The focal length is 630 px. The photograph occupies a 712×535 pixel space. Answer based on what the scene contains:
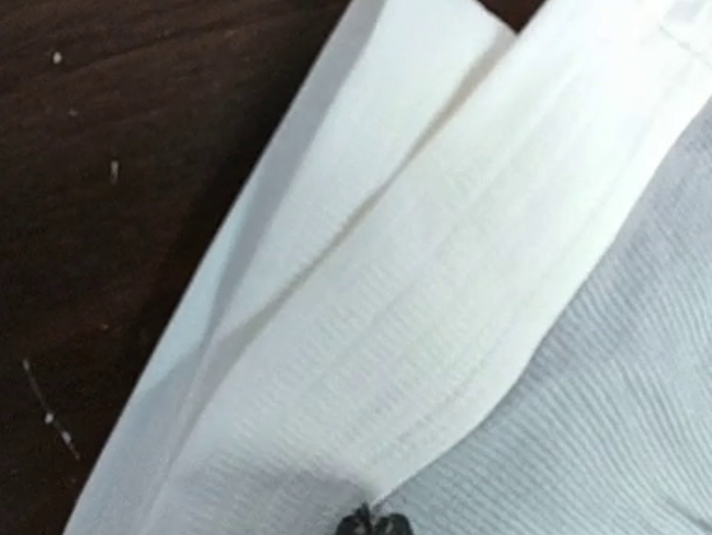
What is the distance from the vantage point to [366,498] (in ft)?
0.316

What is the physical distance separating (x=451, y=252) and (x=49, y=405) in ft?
0.225

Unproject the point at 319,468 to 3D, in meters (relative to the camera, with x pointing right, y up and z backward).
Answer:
(-0.006, -0.031, -0.093)

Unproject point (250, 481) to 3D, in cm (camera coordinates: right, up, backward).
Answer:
(-1.6, -3.3, -9.1)

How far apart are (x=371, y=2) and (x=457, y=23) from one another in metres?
0.014

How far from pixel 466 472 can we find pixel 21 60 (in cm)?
10.0

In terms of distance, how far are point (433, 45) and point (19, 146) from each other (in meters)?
0.067

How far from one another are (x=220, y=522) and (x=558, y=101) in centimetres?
8.8

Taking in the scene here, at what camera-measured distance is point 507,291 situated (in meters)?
0.099

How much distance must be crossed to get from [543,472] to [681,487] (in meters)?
0.039

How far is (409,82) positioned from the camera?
9.5 cm

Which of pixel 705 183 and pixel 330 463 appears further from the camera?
pixel 705 183

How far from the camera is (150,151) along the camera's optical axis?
0.300ft

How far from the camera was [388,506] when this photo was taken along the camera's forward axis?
0.099 metres

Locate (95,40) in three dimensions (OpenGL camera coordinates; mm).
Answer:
(-40, 35, -87)

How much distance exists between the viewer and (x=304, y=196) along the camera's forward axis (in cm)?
9.3

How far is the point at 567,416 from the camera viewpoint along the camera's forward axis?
0.358ft

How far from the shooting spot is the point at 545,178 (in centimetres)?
10.0

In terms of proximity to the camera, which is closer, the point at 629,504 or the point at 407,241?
the point at 407,241

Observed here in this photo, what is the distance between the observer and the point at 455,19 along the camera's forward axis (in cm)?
9.5

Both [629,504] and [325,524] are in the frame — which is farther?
[629,504]
